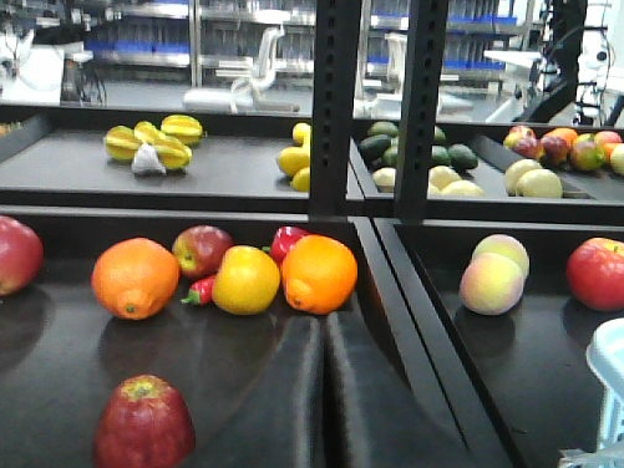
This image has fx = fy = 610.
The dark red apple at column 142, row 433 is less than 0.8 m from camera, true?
yes
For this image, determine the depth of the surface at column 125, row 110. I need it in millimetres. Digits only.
1597
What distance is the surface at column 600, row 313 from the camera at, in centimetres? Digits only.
79.6
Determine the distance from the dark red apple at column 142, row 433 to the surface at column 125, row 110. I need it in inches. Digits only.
50.9
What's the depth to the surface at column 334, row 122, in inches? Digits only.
33.4
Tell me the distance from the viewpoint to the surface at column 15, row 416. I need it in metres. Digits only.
0.555
